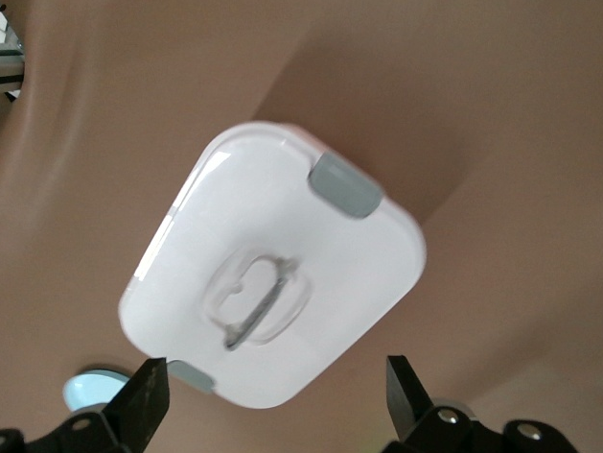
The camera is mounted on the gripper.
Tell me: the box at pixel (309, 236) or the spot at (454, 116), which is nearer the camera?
the box at pixel (309, 236)
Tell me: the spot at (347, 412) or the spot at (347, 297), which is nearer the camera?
the spot at (347, 297)
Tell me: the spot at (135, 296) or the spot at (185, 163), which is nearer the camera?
the spot at (135, 296)
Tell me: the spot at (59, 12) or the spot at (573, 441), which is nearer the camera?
the spot at (59, 12)
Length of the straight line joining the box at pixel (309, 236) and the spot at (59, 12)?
39.9 cm
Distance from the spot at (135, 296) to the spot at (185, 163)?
18.7 cm
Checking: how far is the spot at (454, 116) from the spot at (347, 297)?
24.7 cm
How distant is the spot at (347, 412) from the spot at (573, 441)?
39.7 cm
